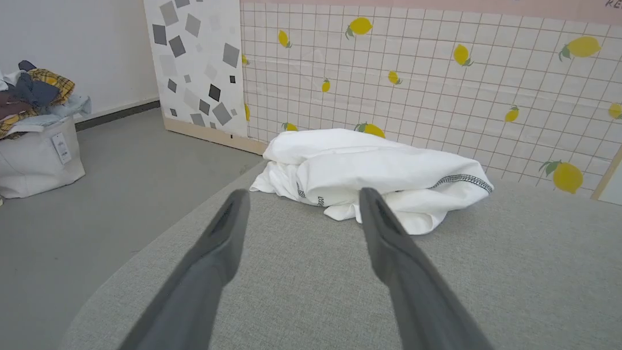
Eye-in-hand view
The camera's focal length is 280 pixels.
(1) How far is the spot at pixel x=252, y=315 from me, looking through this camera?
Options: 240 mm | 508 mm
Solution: 240 mm
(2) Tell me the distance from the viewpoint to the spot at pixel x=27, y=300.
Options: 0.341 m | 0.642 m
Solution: 0.642 m
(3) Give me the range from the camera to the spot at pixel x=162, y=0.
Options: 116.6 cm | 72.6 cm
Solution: 116.6 cm
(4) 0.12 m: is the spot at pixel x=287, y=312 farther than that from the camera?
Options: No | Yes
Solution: Yes
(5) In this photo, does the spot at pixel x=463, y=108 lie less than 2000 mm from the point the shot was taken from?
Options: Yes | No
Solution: Yes
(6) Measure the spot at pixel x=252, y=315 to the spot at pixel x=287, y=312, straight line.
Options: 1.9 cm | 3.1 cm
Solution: 3.1 cm
